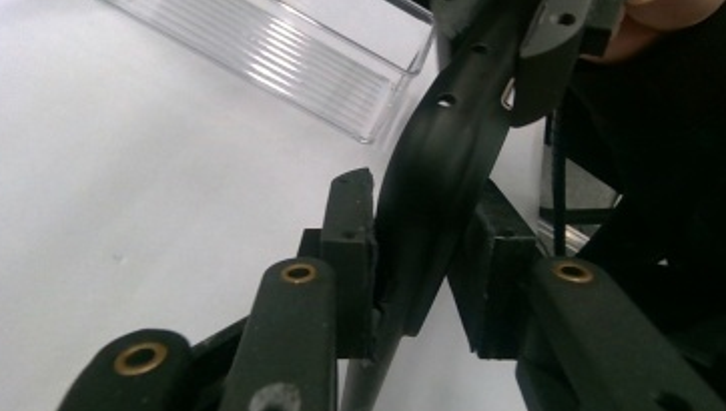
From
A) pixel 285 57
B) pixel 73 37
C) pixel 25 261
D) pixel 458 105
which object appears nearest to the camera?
pixel 458 105

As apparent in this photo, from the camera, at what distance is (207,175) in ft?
0.884

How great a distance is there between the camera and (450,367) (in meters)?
0.261

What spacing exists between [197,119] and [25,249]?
0.126m

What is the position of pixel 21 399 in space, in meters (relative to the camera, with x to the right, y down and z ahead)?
(-0.139, 0.079, 0.176)

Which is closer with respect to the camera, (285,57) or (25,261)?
(25,261)

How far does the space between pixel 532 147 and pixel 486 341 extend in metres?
0.384

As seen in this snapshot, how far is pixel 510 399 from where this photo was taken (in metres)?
0.264

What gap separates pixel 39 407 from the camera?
0.177 meters

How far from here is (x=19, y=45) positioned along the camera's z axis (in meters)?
0.270

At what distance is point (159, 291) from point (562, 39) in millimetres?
214

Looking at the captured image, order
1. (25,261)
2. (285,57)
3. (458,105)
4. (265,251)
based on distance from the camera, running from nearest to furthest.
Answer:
(458,105)
(25,261)
(265,251)
(285,57)

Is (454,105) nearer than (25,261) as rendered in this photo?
Yes

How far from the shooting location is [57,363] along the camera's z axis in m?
0.187

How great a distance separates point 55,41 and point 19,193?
0.121 m

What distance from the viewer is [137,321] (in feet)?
0.685

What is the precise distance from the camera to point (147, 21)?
0.321 metres

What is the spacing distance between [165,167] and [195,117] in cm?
4.7

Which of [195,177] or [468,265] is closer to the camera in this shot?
[468,265]

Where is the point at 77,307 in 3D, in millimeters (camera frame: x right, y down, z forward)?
(-133, 48, 202)

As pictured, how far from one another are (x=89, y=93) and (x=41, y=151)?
5.2 centimetres

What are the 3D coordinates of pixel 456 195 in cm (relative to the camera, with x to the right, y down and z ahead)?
(1.8, -0.2, 8.2)

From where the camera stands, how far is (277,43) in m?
0.365
